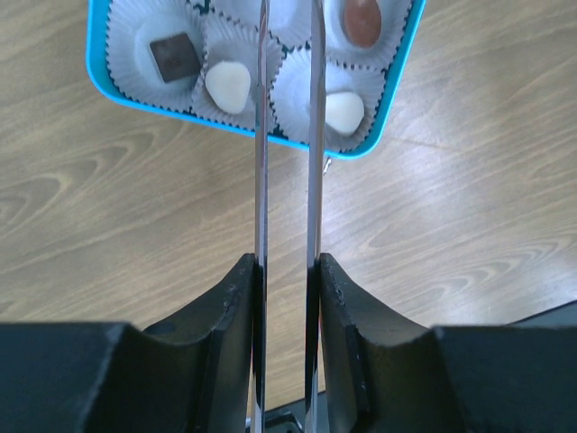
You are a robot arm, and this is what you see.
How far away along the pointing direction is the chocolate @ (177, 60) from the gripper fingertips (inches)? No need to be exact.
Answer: 6 inches.
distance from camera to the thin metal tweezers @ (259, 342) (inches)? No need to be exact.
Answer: 5 inches.
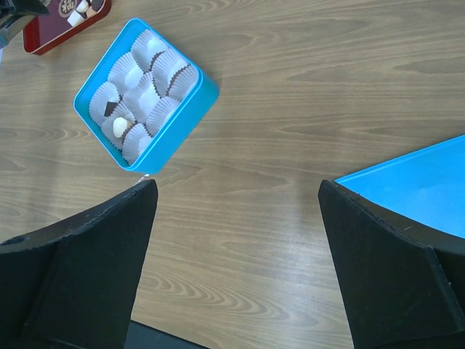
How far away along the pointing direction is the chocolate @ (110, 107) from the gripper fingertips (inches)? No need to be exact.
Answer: 12 inches.
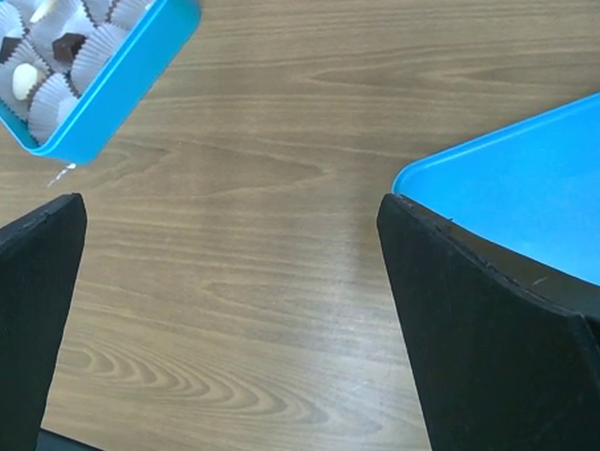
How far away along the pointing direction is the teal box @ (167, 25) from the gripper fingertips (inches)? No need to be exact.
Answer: 11 inches.
